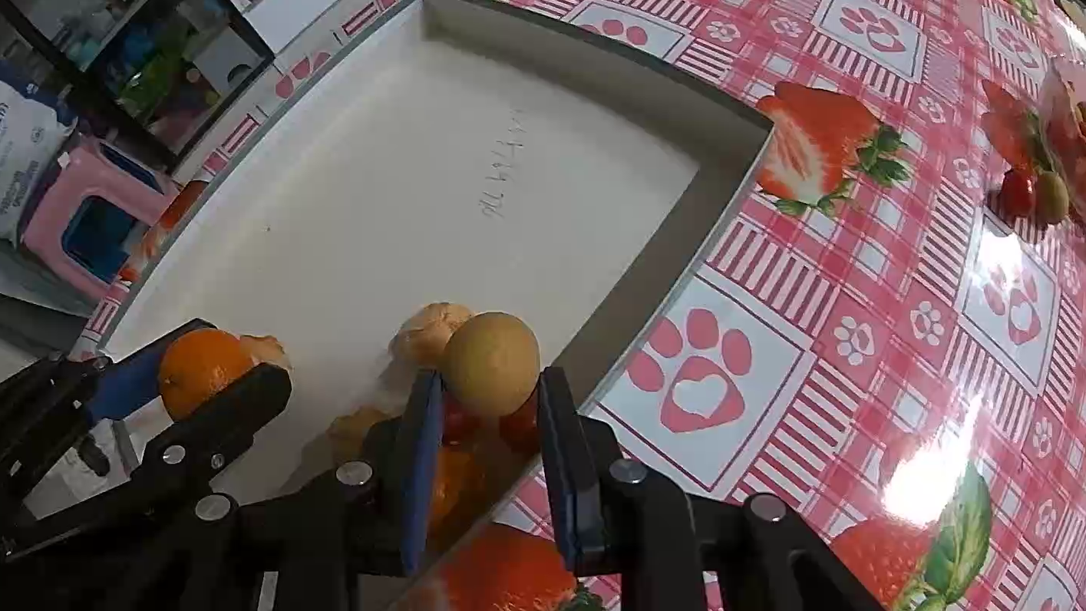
To fit around the tan round fruit near (x=492, y=358), the fingers should spread 25 millimeters.
The distance from the camera to the orange near (x=202, y=362) is 127 millimeters.
The actual distance between the orange near (x=202, y=362) and the tan round fruit near (x=492, y=358) is close to 92 millimeters.
